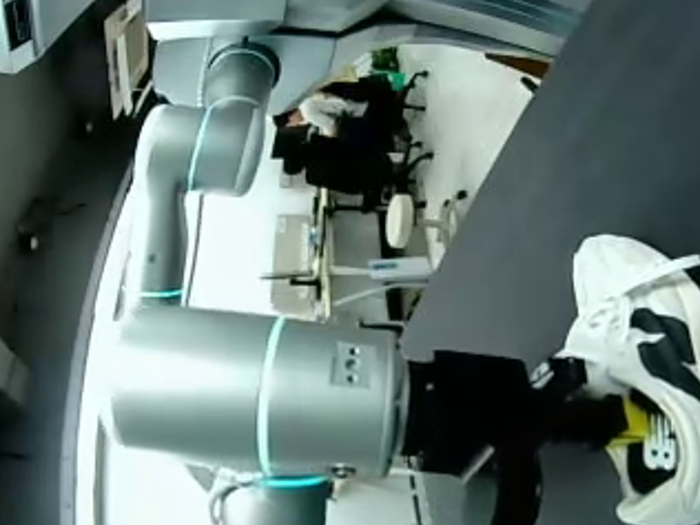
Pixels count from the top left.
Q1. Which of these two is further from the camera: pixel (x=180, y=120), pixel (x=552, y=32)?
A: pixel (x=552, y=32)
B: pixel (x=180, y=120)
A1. A: pixel (x=552, y=32)

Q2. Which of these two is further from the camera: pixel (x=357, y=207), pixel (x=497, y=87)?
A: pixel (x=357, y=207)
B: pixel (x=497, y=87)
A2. A: pixel (x=357, y=207)

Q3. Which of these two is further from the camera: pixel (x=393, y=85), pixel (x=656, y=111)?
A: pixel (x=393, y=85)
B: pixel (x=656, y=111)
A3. A: pixel (x=393, y=85)

